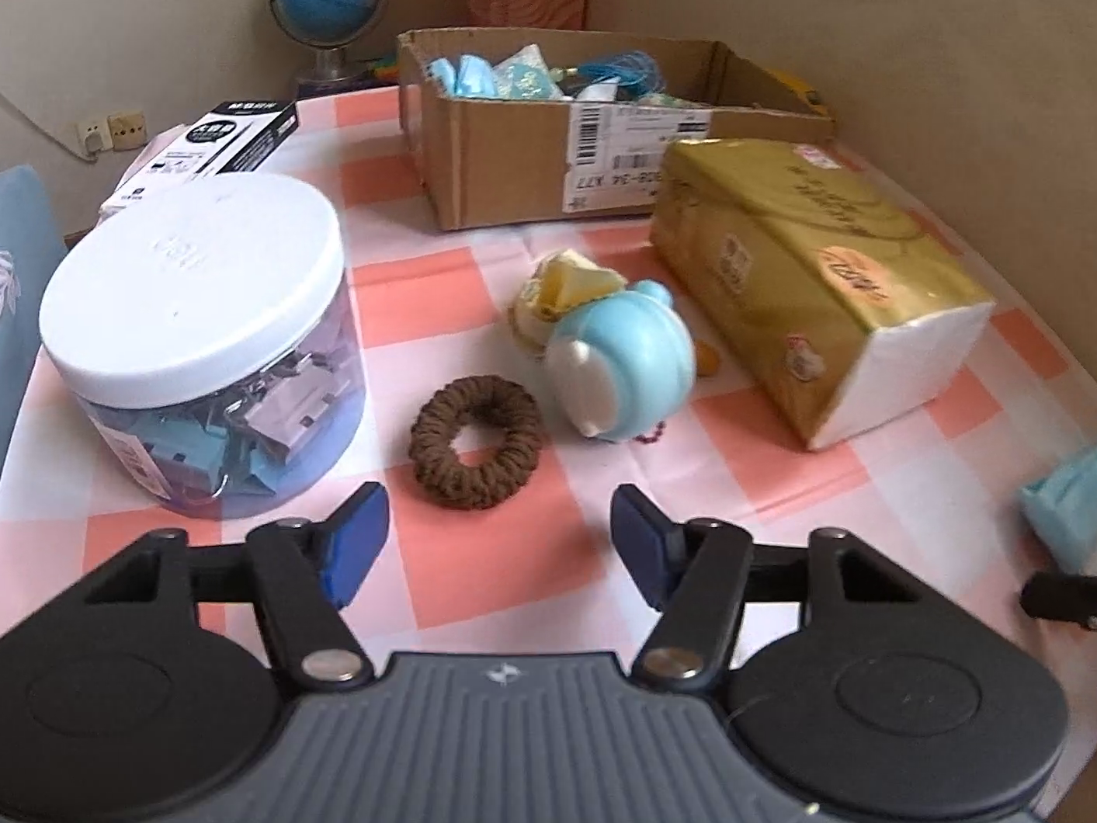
1. If this photo were printed on thin paper and viewed through the back against a light, would the white lid appear to the left or right of the blue plush toy?
right
2. When the white lid and the brown scrunchie are slid together sideways, which edge of the white lid makes contact, right or left?
right
3. To bring the black-and-white carton at (x=230, y=144) to the middle of the view, should the image content be dragged left or right?
right
